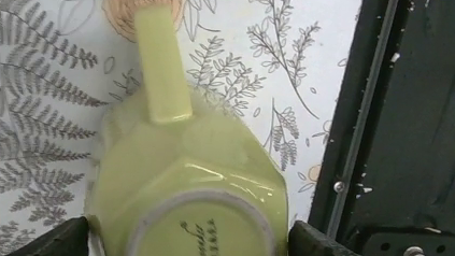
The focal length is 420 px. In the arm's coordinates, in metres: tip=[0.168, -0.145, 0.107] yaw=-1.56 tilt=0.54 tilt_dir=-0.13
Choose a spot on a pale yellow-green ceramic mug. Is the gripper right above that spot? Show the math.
Pale yellow-green ceramic mug: at (186, 205)
Spot straight below the gripper: (186, 231)
Offset right in the image ~ -0.002 m
Offset up in the image ~ 0.018 m
Image right, in the arm's axes = (cos(yaw), sin(yaw)) = (cos(-1.56), sin(-1.56)) = (0.011, -1.000)
Image up, in the arm's axes = (-sin(yaw), cos(yaw)) = (1.000, 0.011)
Move = offset right * image right + offset up * image up = -0.002 * (0.011, -1.000) + 0.018 * (1.000, 0.011) = (0.018, 0.002) m
Target = tip + move = (0.168, -0.145) + (0.018, 0.002) = (0.186, -0.143) m
Distance to move = sqrt(0.018**2 + 0.002**2) = 0.018 m
Lined up (within 0.02 m)? 0.018 < 0.02, so yes
